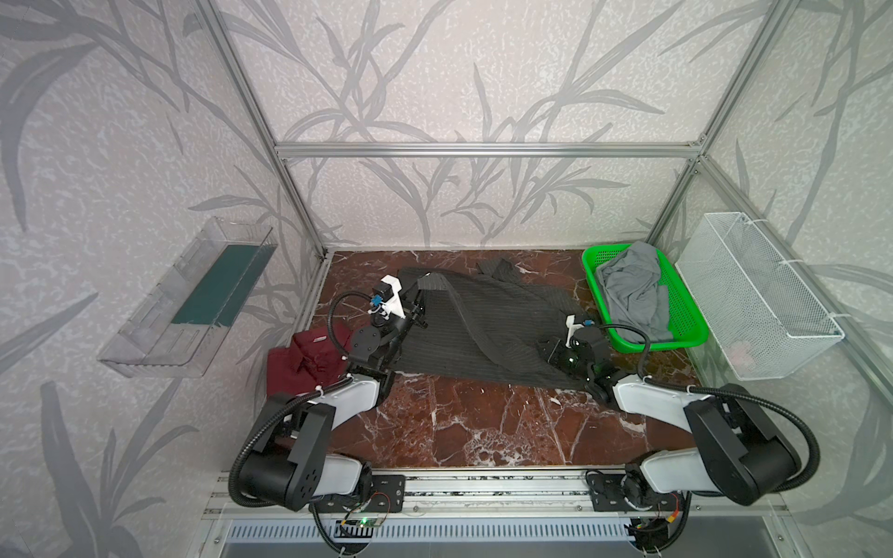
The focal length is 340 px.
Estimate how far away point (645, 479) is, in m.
0.646
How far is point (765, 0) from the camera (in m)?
0.734
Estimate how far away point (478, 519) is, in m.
0.734
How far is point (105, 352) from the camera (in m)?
0.535
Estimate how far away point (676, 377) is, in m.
0.942
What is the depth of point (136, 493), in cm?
59.2
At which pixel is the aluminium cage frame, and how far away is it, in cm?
(282, 153), 96.5 cm
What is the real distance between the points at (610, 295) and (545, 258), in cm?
27.5
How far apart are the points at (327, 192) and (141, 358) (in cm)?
66.5
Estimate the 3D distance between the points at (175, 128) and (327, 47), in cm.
36.8
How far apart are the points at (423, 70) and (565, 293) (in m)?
0.749
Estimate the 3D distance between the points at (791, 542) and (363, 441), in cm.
94.7
